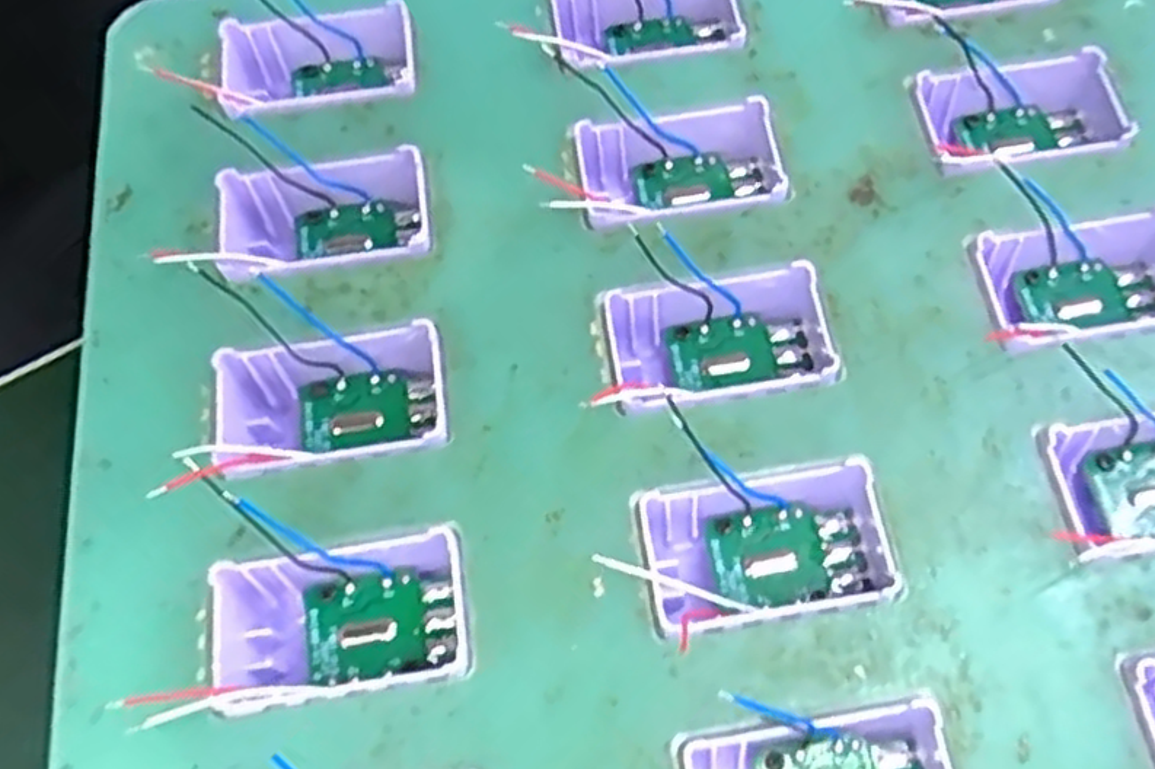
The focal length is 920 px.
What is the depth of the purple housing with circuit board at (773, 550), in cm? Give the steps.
Endpoints: (642, 564), (883, 521)
Actual size ≈ 3.2 cm
Apparent size = √((883 − 642)² + (564 − 521)²) = 245 px
Distance from the camera = focal length × actual size ÷ apparent size = 920 × 3.2 ÷ 245 = 12.0 cm
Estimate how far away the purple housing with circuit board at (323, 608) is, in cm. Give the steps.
Endpoints: (210, 642), (464, 599)
Actual size ≈ 3.4 cm
Apparent size = √((464 − 210)² + (642 − 599)²) = 258 px
Distance from the camera = focal length × actual size ÷ apparent size = 920 × 3.4 ÷ 258 = 12.1 cm
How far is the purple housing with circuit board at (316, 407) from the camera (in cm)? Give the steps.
Endpoints: (213, 415), (444, 381)
Actual size ≈ 3.3 cm
Apparent size = √((444 − 213)² + (415 − 381)²) = 233 px
Distance from the camera = focal length × actual size ÷ apparent size = 920 × 3.3 ÷ 233 = 13.0 cm
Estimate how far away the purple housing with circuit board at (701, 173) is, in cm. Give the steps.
Endpoints: (577, 177), (777, 146)
Actual size ≈ 3.2 cm
Apparent size = √((777 − 577)² + (177 − 146)²) = 202 px
Distance from the camera = focal length × actual size ÷ apparent size = 920 × 3.2 ÷ 202 = 14.6 cm
